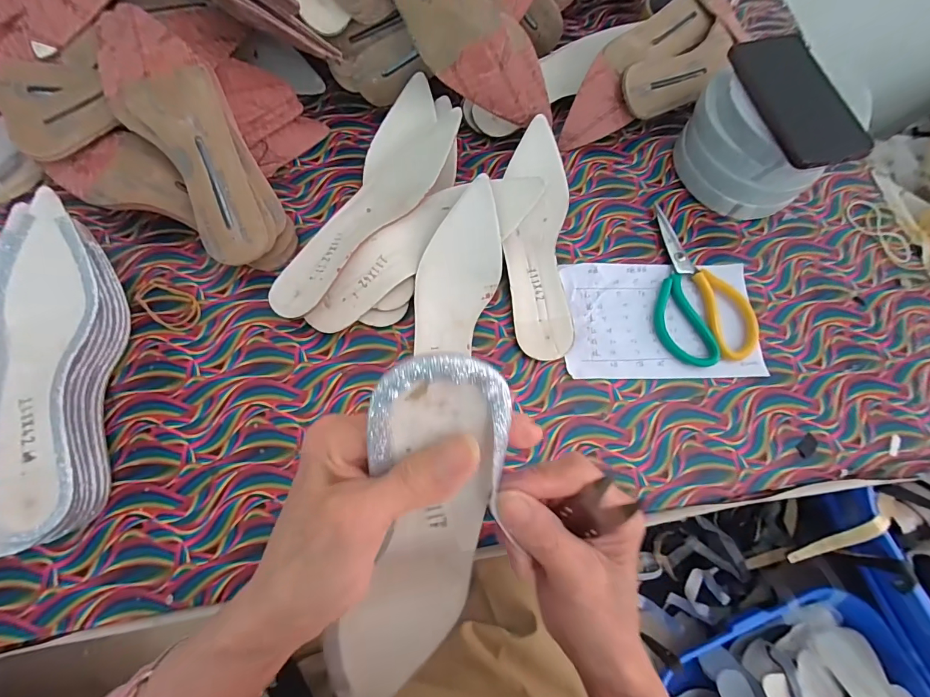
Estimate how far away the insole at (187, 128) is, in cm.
40.7
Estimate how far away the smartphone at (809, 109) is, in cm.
42.2
